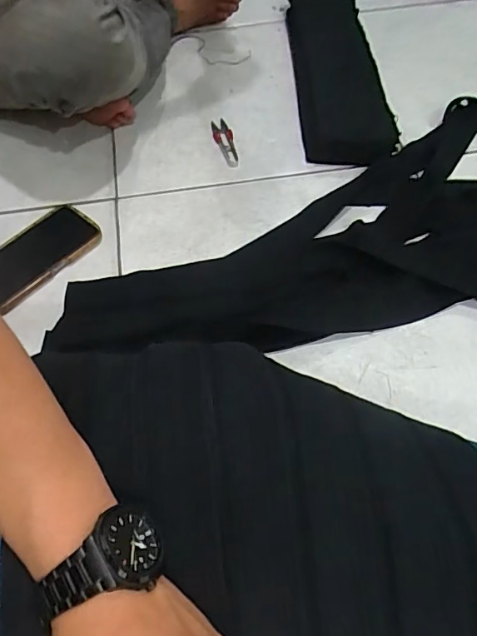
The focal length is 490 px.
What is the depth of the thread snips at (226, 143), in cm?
68.8
